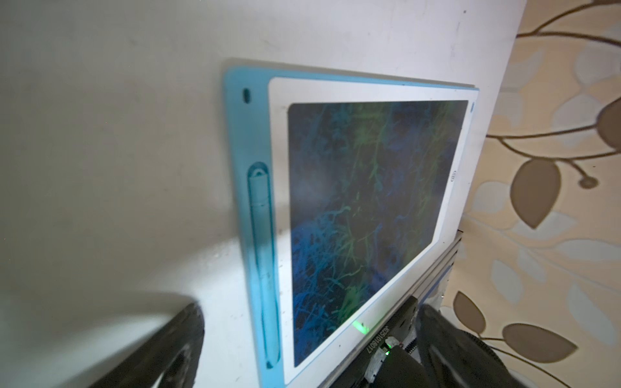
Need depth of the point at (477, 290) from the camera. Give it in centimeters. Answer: Approximately 46.1 cm
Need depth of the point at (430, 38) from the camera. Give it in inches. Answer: Approximately 5.8 in
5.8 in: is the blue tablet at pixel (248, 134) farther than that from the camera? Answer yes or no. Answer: No
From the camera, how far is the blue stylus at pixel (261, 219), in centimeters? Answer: Approximately 9.9 cm
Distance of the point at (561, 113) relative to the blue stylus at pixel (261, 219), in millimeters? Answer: Approximately 462 mm
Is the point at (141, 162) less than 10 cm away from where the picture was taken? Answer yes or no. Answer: Yes
